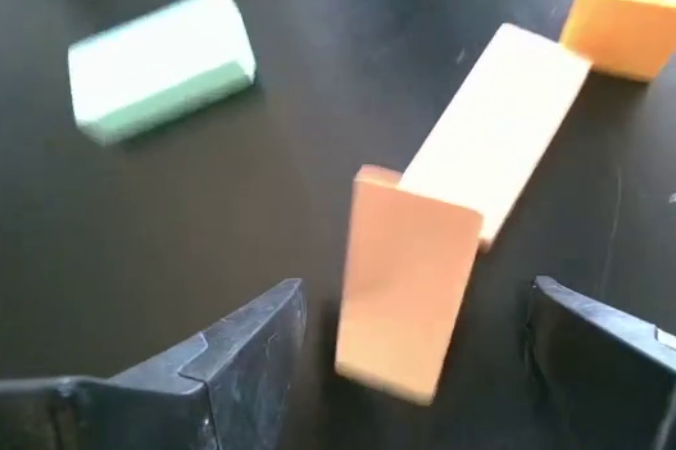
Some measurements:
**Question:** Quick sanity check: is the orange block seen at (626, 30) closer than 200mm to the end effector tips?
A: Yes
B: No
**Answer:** A: Yes

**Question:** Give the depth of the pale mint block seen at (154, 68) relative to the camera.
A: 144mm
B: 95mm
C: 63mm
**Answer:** A: 144mm

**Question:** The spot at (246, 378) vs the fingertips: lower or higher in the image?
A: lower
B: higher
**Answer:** A: lower

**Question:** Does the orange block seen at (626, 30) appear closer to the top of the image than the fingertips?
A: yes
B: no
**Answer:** A: yes

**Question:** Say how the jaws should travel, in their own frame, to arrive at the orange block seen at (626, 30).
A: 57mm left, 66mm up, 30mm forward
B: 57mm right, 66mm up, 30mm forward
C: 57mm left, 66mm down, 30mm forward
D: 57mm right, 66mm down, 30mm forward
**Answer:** B: 57mm right, 66mm up, 30mm forward

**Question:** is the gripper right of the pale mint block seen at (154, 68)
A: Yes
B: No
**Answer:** A: Yes

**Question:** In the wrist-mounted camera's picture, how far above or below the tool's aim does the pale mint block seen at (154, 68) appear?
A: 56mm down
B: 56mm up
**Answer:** B: 56mm up

